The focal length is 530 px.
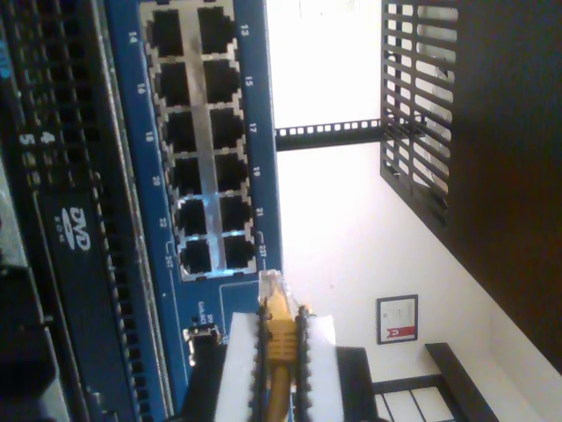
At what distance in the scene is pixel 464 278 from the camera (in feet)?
15.87

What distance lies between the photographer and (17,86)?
0.460ft

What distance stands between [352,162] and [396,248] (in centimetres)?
96.9

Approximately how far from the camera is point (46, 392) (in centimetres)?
17.0

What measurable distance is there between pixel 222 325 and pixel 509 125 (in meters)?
0.22

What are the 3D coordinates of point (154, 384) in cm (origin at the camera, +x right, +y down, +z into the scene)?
(-4.5, 6.0, 18.5)

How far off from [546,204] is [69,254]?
0.25 m

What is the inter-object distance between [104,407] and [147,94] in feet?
0.35

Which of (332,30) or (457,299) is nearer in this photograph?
(332,30)

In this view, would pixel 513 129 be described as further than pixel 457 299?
No

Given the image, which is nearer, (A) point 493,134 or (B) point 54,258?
(B) point 54,258

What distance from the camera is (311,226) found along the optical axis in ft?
13.90

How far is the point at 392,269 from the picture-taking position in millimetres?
4625

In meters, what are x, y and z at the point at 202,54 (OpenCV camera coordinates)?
(-0.024, -0.044, 0.154)

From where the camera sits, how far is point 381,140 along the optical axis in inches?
24.70

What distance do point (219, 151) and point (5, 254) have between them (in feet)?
0.22

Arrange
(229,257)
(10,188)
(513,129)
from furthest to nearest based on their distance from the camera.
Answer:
1. (513,129)
2. (229,257)
3. (10,188)

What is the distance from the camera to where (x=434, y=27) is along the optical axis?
427mm

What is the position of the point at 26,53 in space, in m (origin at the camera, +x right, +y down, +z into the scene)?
(-0.067, -0.040, 0.138)

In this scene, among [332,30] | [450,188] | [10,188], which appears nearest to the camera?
[10,188]

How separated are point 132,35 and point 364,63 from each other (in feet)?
7.55

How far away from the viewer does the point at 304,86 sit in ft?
7.55

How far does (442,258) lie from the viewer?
15.252ft
